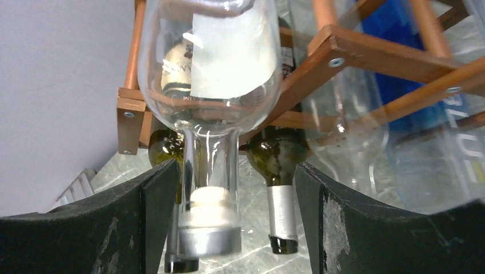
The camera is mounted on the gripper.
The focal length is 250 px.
Suppose the bottle @ (166,145) was the goal and the gripper had been traveling to the right as the camera sees it. Has it stopped short or overshot? Answer: overshot
Would a small leftward step of the gripper, as seen by the wrist camera, shrink its side-to-side gap to the bottle @ (166,145)? Answer: yes
